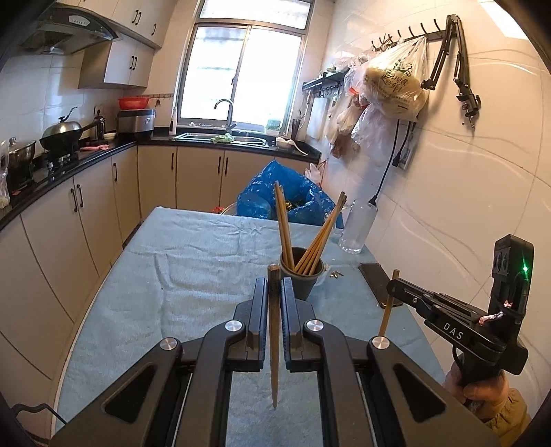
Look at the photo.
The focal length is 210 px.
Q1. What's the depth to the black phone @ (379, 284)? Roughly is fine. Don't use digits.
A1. Twenty inches

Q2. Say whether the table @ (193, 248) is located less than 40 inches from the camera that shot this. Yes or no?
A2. Yes

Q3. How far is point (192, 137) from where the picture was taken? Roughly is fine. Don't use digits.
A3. Fifty-seven inches

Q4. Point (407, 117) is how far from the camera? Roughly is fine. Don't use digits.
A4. Twenty-one inches

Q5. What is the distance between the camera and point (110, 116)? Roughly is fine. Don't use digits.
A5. Fifty inches

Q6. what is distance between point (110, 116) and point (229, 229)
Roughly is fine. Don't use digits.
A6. Seventy-one inches

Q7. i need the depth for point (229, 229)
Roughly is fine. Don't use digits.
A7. Twenty-three inches

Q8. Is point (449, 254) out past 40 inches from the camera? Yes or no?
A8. No

